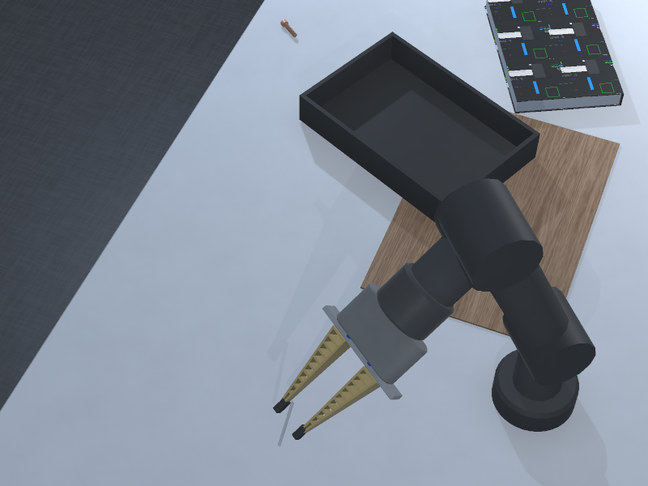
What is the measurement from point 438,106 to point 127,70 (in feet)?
3.908

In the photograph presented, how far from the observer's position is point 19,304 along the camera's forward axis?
2.458m

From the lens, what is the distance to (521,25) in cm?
185.8

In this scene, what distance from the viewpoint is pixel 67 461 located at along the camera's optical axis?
1.457m

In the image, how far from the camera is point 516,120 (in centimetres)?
171.5

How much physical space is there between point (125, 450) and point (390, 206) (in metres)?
0.448

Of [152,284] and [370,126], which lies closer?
[152,284]

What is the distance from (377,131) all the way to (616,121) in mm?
309

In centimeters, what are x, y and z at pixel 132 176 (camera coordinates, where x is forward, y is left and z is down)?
(265.0, 36.5, -12.7)

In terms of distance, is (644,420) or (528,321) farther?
(644,420)

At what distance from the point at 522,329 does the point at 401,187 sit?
1.211 feet

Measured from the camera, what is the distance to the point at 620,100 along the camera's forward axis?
1795mm

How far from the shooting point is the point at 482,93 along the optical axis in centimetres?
180.8

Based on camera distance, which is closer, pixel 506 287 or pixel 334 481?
pixel 506 287

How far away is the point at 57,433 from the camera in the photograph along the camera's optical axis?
1478mm

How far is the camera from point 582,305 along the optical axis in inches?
62.88

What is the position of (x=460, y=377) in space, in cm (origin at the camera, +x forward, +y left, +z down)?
(153.3, -15.1, 14.8)
